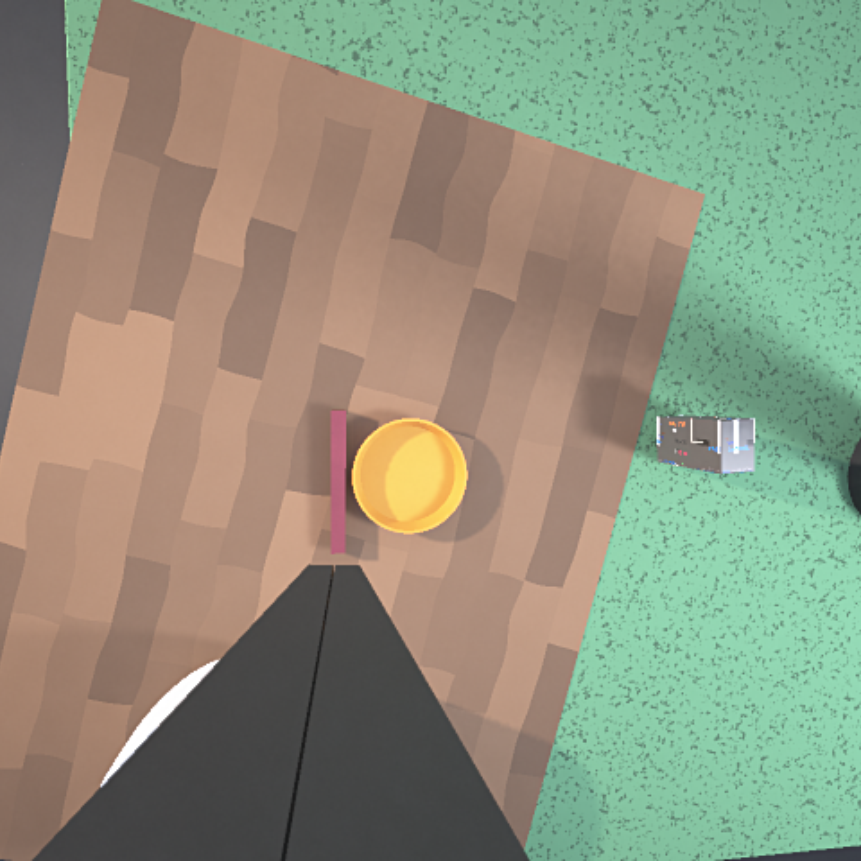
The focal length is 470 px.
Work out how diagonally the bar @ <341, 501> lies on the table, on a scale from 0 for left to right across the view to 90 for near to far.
Roughly 89°
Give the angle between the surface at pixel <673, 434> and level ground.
Roughly 90°
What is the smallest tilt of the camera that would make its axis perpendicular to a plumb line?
Roughly 78°
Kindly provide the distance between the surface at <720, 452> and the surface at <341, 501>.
Roughly 23cm
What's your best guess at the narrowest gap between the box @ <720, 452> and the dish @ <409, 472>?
Roughly 14cm
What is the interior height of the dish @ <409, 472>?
Roughly 1cm
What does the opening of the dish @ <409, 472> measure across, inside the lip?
Roughly 7cm
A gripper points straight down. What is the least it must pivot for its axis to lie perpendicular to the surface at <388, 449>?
Roughly 0°
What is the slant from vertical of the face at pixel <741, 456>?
Roughly 90°
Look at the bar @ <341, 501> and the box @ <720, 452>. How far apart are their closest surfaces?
Roughly 22cm
